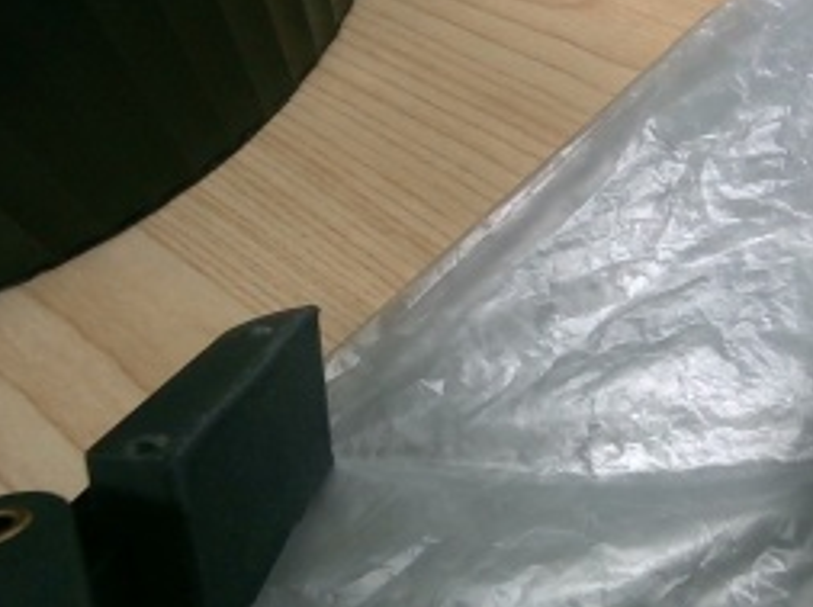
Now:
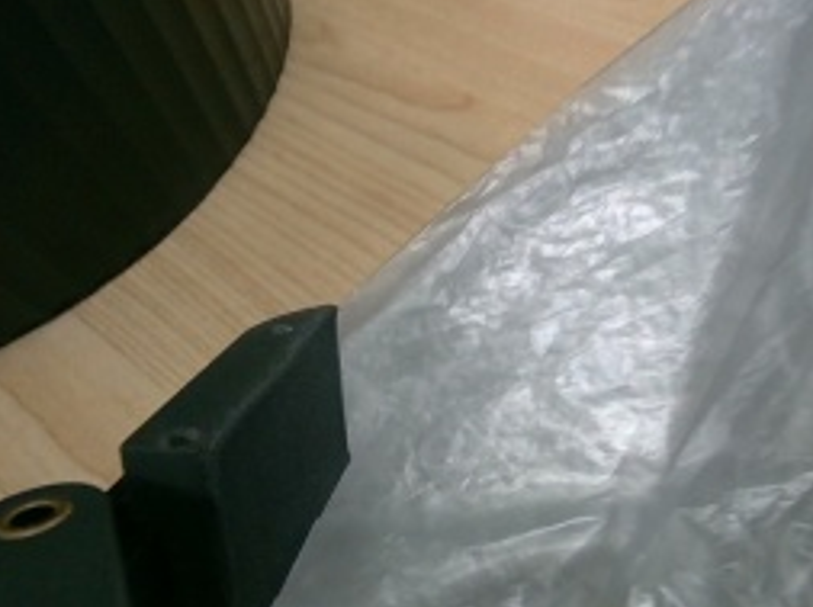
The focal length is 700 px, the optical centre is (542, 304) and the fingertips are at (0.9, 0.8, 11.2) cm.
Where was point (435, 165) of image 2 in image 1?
[561, 68]
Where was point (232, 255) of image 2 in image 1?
[330, 164]
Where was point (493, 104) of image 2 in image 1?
[620, 3]
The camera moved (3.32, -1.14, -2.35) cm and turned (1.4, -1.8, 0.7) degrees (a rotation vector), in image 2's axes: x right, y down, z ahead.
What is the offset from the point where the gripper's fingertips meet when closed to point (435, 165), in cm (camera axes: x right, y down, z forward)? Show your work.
Same point in image 1: (561, 68)
Lens distortion: small
With the camera's turn undone = (561, 68) rotated by (-1.4, 1.8, -0.7) degrees = (580, 86)
Disparity in x = 580 − 435 = 145 px
Pixels from centre = 580 − 542 = 38 px
Depth = (focal length × move right − pixels from centre × move ahead) / disparity = (700 × 3.32 − 38 × (-2.35)) / 145 = (2324 − (-89.3)) / 145 = 2413.3 / 145 = 16.6 cm
Right of the camera = (x − centre x) × depth / focal length = (435 − 542) × 16.6 / 700 = -2.5 cm
Down from the camera = (y − centre y) × depth / focal length = (165 − 304) × 16.6 / 700 = -3.3 cm
Offset = (right, down, depth) − fingertips = (-2.5, -3.3, 16.6) − (0.9, 0.8, 11.2) = (-3.4, -4.1, 5.4) cm
Between the fingers? no
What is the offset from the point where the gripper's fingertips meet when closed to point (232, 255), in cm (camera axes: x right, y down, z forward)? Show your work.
Same point in image 1: (330, 164)
Lens distortion: small
With the camera's turn undone = (330, 164) rotated by (-1.4, 1.8, -0.7) degrees = (353, 185)
Disparity in x = 353 − 232 = 121 px
Pixels from centre = 353 − 542 = -189 px
Depth = (focal length × move right − pixels from centre × move ahead) / disparity = (700 × 3.32 − (-189) × (-2.35)) / 121 = (2324 − 444.15) / 121 = 1879.85 / 121 = 15.5 cm
Right of the camera = (x − centre x) × depth / focal length = (232 − 542) × 15.5 / 700 = -6.9 cm
Down from the camera = (y − centre y) × depth / focal length = (255 − 304) × 15.5 / 700 = -1.1 cm
Offset = (right, down, depth) − fingertips = (-6.9, -1.1, 15.5) − (0.9, 0.8, 11.2) = (-7.8, -1.9, 4.3) cm
Between the fingers? no
